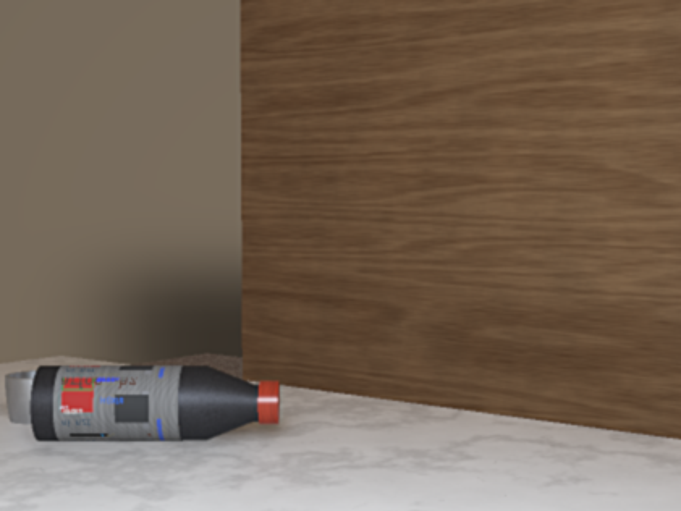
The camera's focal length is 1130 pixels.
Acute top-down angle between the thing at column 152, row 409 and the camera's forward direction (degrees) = 90
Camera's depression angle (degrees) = 3
